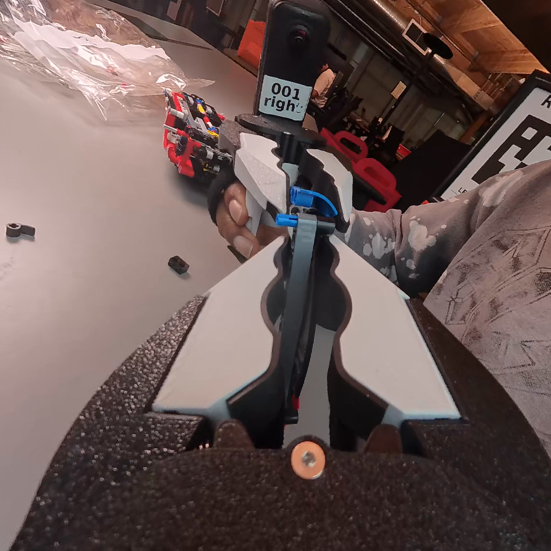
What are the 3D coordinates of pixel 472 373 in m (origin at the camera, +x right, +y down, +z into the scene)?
(0.047, 0.023, 0.067)

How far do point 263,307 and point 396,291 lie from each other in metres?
0.043

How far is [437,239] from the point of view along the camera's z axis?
36.3cm

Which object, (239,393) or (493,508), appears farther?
(239,393)

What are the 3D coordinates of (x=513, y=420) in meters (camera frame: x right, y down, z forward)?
(0.049, 0.030, 0.058)

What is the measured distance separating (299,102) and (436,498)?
268 mm

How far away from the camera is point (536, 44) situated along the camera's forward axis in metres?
3.017

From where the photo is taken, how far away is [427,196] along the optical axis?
3.407 feet

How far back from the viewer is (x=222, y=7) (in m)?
4.407

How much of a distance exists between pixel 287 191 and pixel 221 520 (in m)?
0.126

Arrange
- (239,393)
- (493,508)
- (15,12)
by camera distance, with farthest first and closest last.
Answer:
(15,12) > (239,393) > (493,508)

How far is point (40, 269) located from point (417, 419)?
25.9 centimetres

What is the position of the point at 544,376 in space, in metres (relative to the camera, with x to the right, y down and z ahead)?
(0.188, 0.070, 0.192)

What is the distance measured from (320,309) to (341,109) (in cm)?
324.1

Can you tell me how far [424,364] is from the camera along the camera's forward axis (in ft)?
0.232

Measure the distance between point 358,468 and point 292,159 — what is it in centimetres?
21.7

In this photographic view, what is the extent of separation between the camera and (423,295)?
414mm

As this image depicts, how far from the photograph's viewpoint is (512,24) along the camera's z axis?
115.27 inches

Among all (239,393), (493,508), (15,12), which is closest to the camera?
(493,508)

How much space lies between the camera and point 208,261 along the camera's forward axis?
1.069ft

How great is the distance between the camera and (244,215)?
19.6 centimetres
